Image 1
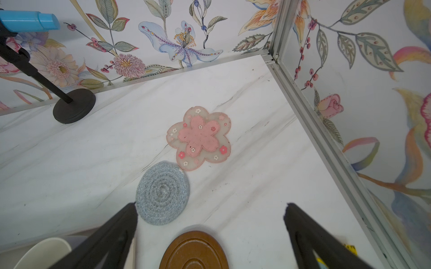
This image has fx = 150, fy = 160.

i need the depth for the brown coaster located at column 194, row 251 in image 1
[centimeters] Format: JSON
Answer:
{"value_cm": 23.7}
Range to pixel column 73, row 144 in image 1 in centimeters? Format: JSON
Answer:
{"value_cm": 37.8}
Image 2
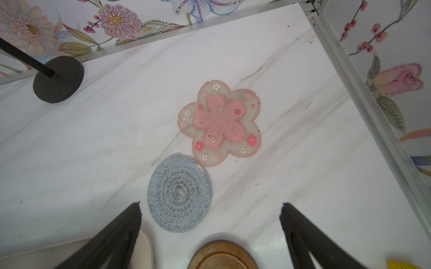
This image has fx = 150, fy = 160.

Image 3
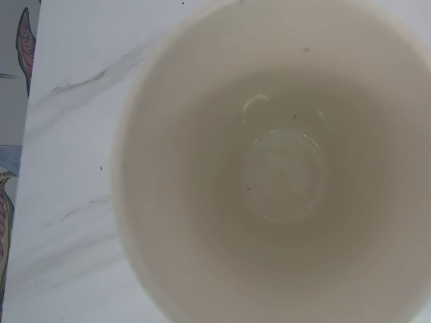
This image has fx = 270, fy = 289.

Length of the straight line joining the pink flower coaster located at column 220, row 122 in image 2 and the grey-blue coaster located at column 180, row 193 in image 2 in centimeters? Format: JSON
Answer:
{"value_cm": 13.0}
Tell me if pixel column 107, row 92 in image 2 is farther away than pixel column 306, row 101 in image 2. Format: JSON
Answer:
{"value": true}
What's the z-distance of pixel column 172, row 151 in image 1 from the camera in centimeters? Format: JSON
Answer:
{"value_cm": 33.7}
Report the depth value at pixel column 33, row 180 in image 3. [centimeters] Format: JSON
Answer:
{"value_cm": 27.8}
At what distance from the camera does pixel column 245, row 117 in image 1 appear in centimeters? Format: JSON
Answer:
{"value_cm": 36.1}
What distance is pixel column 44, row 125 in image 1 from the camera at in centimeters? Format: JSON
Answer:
{"value_cm": 42.2}
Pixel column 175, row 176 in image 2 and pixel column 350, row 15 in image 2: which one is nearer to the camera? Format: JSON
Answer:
{"value": "pixel column 175, row 176 in image 2"}
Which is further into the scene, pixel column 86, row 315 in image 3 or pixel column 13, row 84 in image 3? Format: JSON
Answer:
{"value": "pixel column 13, row 84 in image 3"}
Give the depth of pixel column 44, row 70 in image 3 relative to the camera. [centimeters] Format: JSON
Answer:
{"value_cm": 28.4}
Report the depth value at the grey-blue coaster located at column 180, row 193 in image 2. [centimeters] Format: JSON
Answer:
{"value_cm": 24.3}
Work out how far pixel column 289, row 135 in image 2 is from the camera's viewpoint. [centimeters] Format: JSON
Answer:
{"value_cm": 25.1}
